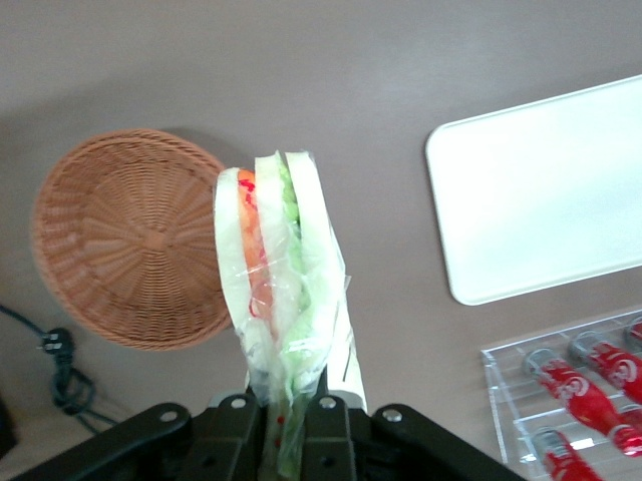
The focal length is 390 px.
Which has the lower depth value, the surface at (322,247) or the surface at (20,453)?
The surface at (322,247)

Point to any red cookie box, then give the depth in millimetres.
Red cookie box not visible

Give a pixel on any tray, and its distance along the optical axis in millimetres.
(547,190), 543 mm

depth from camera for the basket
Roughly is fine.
538 mm

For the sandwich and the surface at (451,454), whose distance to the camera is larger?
The sandwich

